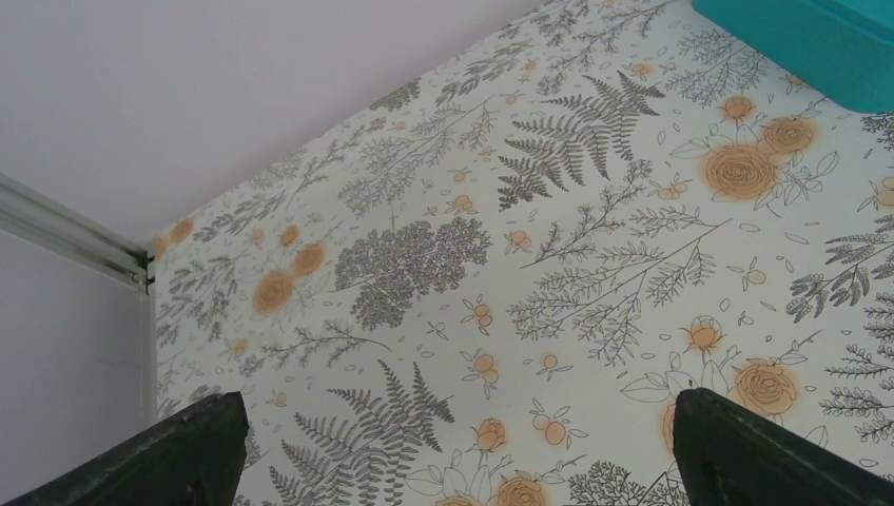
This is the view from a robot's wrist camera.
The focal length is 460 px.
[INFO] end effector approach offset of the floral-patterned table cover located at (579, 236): 223 millimetres
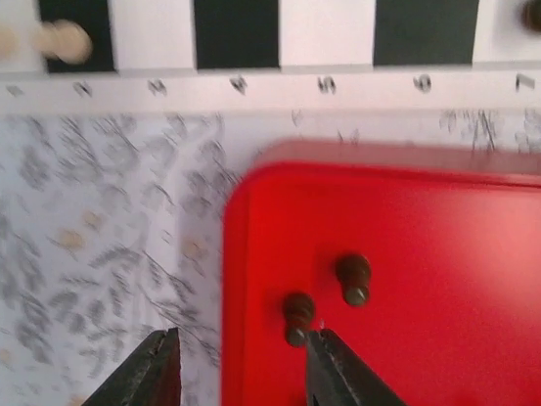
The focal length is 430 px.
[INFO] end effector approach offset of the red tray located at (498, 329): 76 millimetres
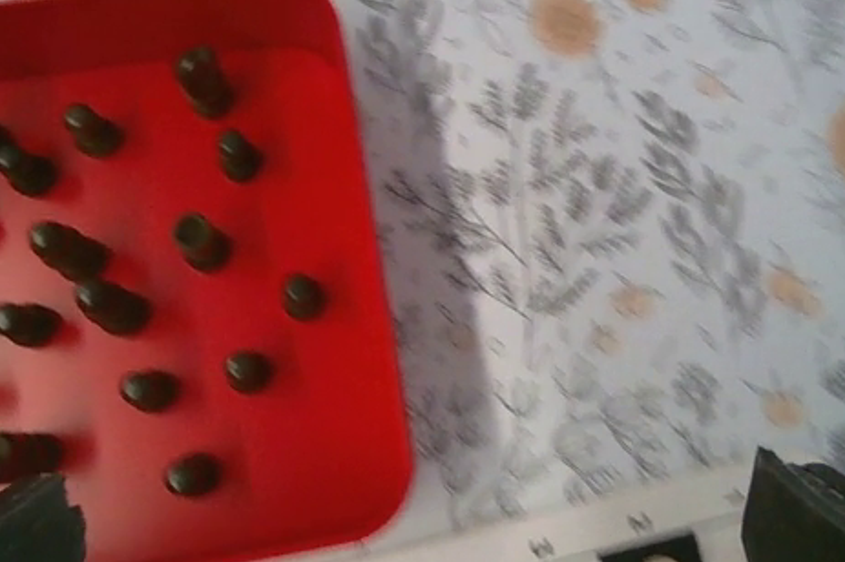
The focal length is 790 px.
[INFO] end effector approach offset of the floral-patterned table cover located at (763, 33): 270 millimetres
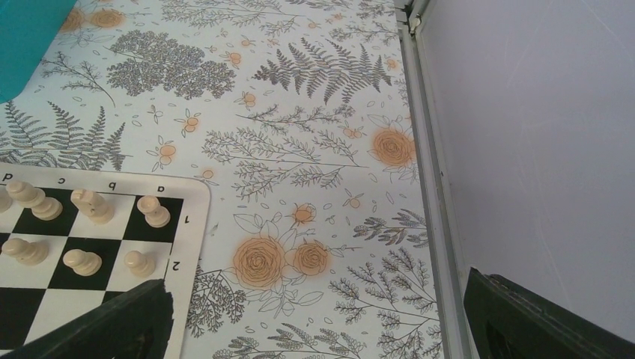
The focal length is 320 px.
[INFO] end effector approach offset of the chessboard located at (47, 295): 86 millimetres
